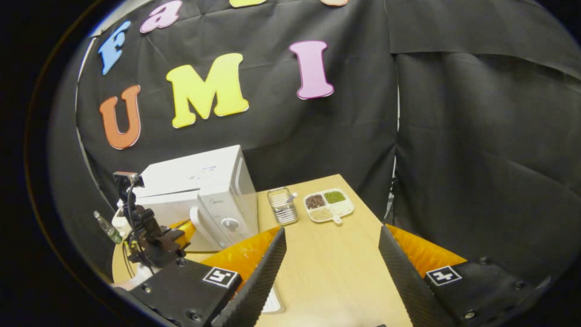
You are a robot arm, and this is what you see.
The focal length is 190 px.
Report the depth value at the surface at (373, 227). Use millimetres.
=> 496
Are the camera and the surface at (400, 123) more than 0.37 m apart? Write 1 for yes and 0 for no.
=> 1
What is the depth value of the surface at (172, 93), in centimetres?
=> 65.3
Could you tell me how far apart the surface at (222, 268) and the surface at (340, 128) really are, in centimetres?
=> 83.6
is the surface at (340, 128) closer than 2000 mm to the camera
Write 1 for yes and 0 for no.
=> 1
